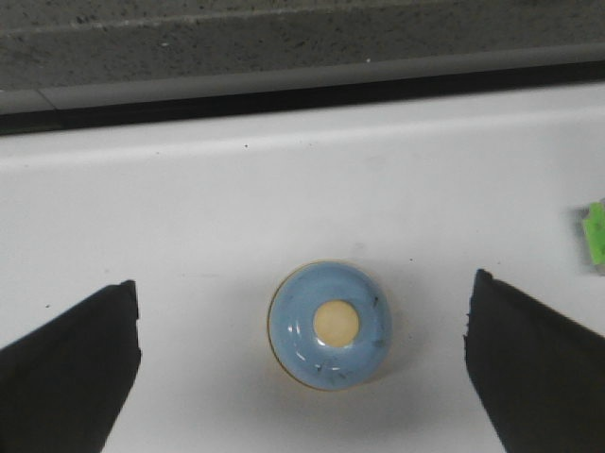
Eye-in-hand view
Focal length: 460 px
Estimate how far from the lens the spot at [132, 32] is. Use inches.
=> 7.2 inches.
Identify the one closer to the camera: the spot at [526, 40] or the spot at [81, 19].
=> The spot at [81, 19].
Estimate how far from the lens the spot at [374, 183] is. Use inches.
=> 10.4 inches.
